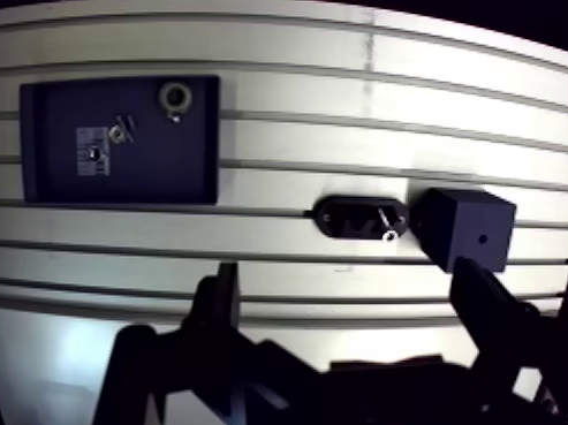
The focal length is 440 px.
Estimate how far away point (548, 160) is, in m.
0.47
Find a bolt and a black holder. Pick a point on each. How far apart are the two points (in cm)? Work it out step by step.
Bolt: at (387, 227), depth: about 45.1 cm
Black holder: at (343, 215), depth: about 45.3 cm
Difference in the image plane: about 4.8 cm
Depth difference = 45.3 - 45.1 = 0.2 cm
Distance = sqrt(difference in the image plane^2 + depth difference^2) = sqrt(4.8^2 + 0.2^2) = 4.8 cm
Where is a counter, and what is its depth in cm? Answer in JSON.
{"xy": [279, 149], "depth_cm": 44.8}
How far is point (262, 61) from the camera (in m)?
0.42
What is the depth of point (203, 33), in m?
0.41
